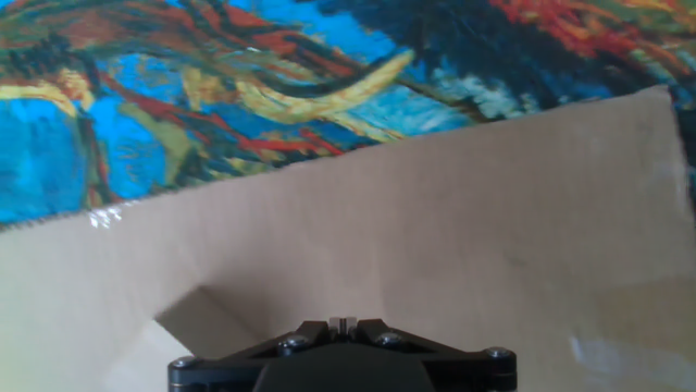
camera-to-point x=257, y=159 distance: 29.8 cm.
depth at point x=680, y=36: 27.6 cm.
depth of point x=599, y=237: 28.5 cm.
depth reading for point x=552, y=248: 28.7 cm.
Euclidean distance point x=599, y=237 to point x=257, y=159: 20.6 cm.
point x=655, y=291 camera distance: 28.6 cm.
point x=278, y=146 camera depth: 29.7 cm.
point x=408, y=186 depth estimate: 29.0 cm.
